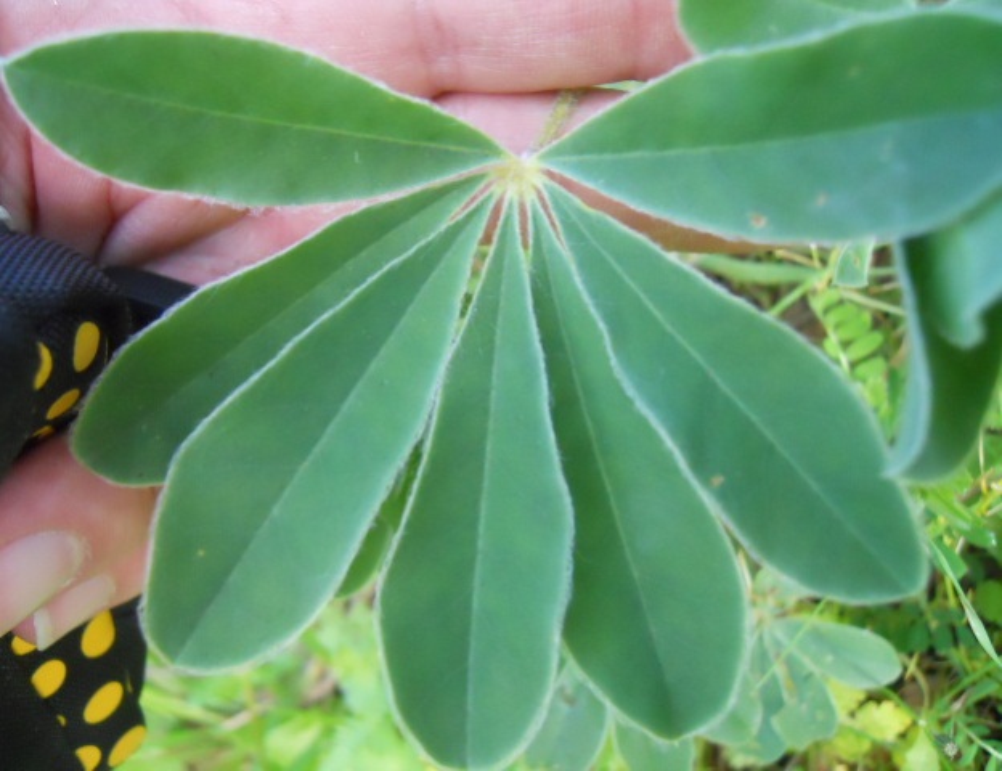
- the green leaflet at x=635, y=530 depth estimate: 16.0 cm
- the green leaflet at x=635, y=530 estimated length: 5.7 cm
